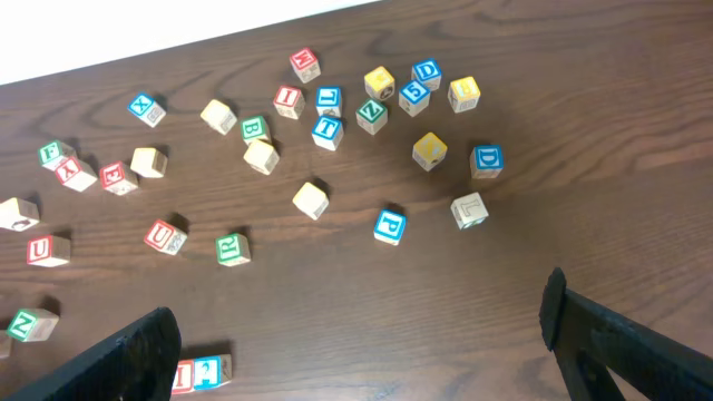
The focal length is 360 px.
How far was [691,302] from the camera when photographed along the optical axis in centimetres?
39.1

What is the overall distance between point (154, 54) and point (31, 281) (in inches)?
14.57

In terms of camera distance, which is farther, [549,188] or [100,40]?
[100,40]

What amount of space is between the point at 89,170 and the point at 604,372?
599 millimetres

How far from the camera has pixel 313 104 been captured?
51.7 centimetres

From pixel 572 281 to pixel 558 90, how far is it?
0.258 metres

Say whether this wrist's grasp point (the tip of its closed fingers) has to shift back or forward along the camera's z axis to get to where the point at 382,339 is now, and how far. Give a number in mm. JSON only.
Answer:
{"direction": "forward", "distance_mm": 313}

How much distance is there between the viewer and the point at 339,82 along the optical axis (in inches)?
20.66

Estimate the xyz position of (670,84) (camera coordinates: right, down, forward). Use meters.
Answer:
(0.425, -0.154, 0.480)

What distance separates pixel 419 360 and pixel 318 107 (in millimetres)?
333

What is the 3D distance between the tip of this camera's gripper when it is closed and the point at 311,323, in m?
0.346

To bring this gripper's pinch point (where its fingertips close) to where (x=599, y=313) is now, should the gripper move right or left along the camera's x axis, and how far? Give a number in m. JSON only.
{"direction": "right", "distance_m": 0.053}

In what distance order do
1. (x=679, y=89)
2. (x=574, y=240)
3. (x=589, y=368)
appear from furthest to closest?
(x=679, y=89), (x=574, y=240), (x=589, y=368)

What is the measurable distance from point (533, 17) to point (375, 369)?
539 millimetres

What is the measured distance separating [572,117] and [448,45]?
199 mm

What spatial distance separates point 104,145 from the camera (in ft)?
1.723

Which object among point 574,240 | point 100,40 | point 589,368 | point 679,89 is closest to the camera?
point 589,368

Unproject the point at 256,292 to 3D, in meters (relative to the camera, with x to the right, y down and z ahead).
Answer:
(-0.117, 0.113, 0.437)

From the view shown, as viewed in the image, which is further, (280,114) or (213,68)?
(213,68)

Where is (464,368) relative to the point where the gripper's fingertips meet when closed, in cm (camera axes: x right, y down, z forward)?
(12.0, 14.9, 29.6)

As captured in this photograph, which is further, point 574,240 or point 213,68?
point 213,68

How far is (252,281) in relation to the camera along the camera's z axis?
44.2cm

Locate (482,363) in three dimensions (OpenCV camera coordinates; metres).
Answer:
(0.141, 0.179, 0.390)

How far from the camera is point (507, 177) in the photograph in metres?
0.457

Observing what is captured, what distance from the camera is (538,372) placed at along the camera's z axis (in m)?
0.383

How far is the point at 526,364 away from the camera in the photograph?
0.386 metres

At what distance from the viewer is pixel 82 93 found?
0.561 metres
